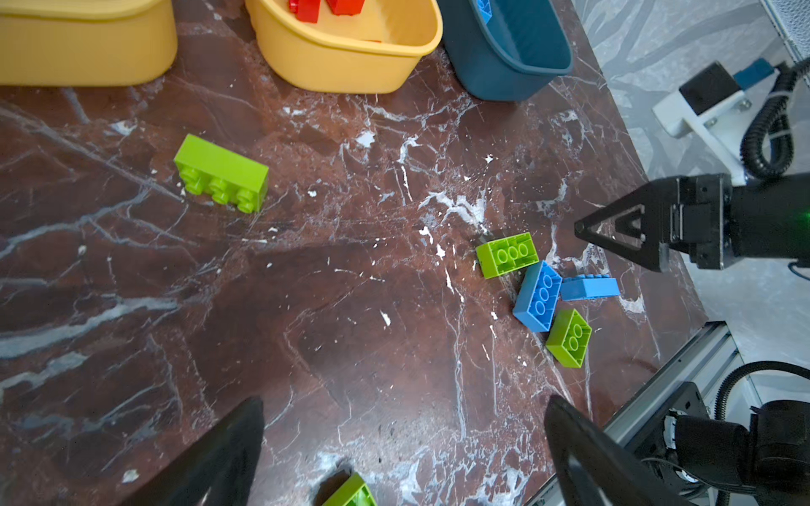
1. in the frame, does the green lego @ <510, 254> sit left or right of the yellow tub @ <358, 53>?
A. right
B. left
A
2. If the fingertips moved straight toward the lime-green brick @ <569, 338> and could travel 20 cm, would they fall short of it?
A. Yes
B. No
A
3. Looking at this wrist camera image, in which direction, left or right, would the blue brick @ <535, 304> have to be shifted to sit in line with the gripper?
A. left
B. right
A
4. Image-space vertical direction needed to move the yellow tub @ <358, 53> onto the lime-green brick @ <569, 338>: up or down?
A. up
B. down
B
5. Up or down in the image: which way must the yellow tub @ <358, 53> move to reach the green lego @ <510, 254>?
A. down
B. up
A
